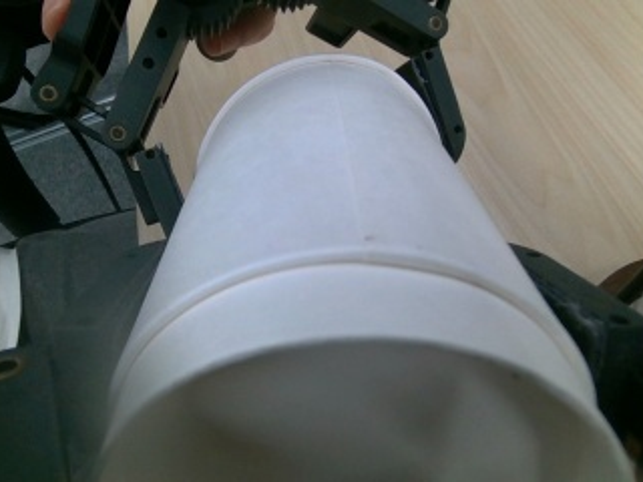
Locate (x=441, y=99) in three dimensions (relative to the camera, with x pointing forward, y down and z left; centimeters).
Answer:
(15.5, -4.9, -4.1)

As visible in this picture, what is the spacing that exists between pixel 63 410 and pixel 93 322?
1.6cm

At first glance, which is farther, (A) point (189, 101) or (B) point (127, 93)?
(A) point (189, 101)

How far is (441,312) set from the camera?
0.170ft

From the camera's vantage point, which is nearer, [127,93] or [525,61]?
[127,93]

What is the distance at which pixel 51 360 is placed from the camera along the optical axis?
0.062 m

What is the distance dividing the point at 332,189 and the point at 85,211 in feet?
4.463

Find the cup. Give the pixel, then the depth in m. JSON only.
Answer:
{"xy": [342, 300], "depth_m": 0.051}

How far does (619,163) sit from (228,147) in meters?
0.255

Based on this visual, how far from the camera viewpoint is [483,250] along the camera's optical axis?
0.065 metres

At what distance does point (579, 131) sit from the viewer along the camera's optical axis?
0.898 feet

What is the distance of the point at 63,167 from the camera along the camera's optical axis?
1325mm

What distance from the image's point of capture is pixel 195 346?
51 mm

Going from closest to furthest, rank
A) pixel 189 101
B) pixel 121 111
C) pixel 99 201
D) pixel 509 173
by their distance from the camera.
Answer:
1. pixel 121 111
2. pixel 509 173
3. pixel 189 101
4. pixel 99 201

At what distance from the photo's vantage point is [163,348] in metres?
0.054

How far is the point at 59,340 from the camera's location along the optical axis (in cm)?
6.5

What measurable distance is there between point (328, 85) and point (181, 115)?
261 millimetres

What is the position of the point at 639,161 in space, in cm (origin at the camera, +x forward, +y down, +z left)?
(25.9, -4.5, -17.8)
